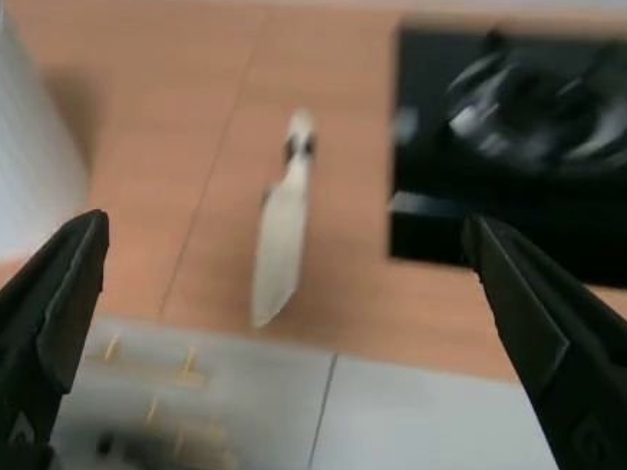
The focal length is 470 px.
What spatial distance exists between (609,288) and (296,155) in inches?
11.55

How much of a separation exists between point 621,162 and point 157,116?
1.585 ft

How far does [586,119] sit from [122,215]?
48.5 cm

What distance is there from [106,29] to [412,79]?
421 mm

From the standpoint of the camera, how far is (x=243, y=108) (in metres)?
0.534

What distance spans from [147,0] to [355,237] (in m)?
0.505

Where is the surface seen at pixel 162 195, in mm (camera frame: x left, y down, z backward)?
(151, -40, -455)

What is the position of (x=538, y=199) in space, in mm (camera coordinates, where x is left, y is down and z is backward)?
(-208, -33, -467)

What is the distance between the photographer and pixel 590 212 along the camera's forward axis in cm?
46.2

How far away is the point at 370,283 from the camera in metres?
0.410

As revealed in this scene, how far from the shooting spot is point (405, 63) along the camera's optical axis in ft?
1.905

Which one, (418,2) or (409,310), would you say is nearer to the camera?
(409,310)

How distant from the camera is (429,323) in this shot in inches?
15.47

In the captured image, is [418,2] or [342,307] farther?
[418,2]

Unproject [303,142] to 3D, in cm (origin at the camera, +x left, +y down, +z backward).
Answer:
(1.1, -9.6, -48.8)

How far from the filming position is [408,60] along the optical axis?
584 mm

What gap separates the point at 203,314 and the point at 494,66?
43.8 centimetres

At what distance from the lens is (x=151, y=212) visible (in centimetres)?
44.3

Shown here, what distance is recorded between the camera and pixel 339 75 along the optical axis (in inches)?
22.46

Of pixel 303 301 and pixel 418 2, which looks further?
pixel 418 2

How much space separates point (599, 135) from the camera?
0.514 m
